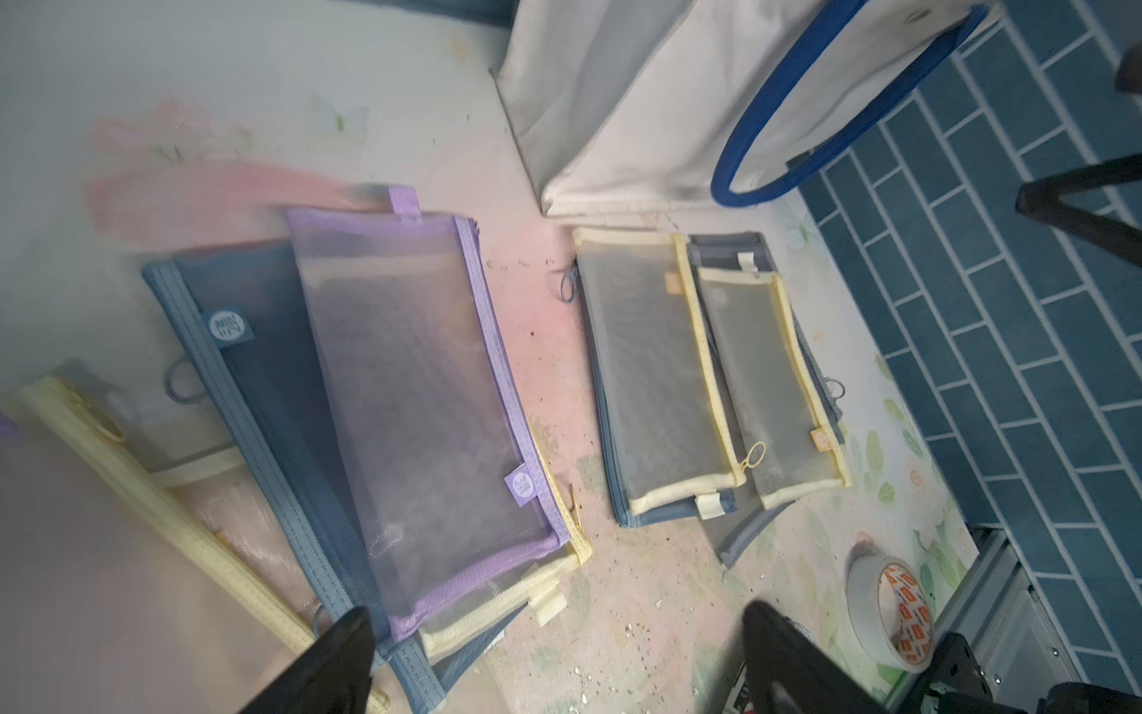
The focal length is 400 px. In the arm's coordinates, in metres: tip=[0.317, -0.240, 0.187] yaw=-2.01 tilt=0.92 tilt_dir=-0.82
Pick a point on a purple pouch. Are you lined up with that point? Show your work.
Purple pouch: pixel (454, 501)
Where the gripper would land if it went straight down: (441, 573)
Offset right in the picture ≈ 0.005 m
Offset up in the picture ≈ 0.036 m
Picture right, in the arm's axes = (cos(yaw), sin(yaw)) = (cos(-2.01), sin(-2.01)) = (-0.425, -0.905)
Picture up, in the arm's axes = (-sin(yaw), cos(yaw)) = (0.905, -0.425)
Move = offset right × picture right + offset up × picture up = 0.005 × (-0.425, -0.905) + 0.036 × (0.905, -0.425) = (0.030, -0.020) m
New position = tip + move = (0.317, -0.240) + (0.030, -0.020) = (0.347, -0.260) m
Length of the move = √(0.030² + (-0.020)²) = 0.036 m
Lined up (within 0.02 m)? 0.036 ≥ 0.02, so no
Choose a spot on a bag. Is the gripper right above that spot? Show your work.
Bag: pixel (664, 102)
Where the gripper would land if it went straight down: (441, 573)
Offset right in the picture ≈ 0.109 m
Offset up in the picture ≈ 0.290 m
Picture right, in the arm's axes = (cos(yaw), sin(yaw)) = (cos(-2.01), sin(-2.01)) = (-0.425, -0.905)
Picture up, in the arm's axes = (-sin(yaw), cos(yaw)) = (0.905, -0.425)
Move = offset right × picture right + offset up × picture up = 0.109 × (-0.425, -0.905) + 0.290 × (0.905, -0.425) = (0.216, -0.222) m
New position = tip + move = (0.317, -0.240) + (0.216, -0.222) = (0.533, -0.462) m
Length of the move = √(0.216² + (-0.222)²) = 0.310 m
Lined up (within 0.02 m)? 0.310 ≥ 0.02, so no
